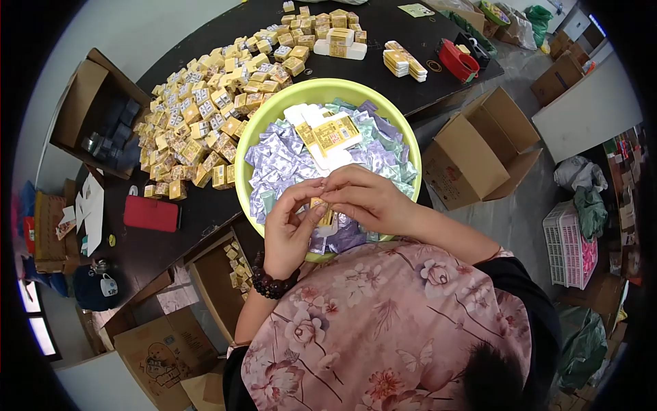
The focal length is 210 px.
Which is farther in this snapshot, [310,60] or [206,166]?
[310,60]

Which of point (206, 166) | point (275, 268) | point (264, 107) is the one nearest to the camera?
point (275, 268)

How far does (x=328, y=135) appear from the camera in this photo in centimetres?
36.6

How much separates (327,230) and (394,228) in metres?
0.140

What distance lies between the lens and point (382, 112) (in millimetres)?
387

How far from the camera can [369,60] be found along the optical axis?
51.3 centimetres

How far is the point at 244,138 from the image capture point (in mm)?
359

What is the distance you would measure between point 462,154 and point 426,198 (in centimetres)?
35.0

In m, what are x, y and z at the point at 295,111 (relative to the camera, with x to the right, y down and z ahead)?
(-0.077, -0.195, 0.381)

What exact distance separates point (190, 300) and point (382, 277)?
1425mm

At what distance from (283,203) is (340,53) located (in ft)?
1.737

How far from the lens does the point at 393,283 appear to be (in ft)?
0.727

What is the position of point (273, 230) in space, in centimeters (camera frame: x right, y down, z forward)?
(-7.6, 2.6, 25.5)

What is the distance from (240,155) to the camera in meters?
0.363

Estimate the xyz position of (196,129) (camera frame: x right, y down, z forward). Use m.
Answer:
(-0.353, -0.208, 0.428)

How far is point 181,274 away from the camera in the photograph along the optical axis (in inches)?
42.83

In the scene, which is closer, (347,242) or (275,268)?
(275,268)

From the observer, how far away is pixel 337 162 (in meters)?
0.365

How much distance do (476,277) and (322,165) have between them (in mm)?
300

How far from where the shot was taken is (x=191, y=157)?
1.388 ft

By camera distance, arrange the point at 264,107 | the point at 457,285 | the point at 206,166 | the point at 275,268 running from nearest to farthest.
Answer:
1. the point at 457,285
2. the point at 275,268
3. the point at 264,107
4. the point at 206,166

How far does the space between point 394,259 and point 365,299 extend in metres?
0.063

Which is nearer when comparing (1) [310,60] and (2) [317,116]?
(2) [317,116]
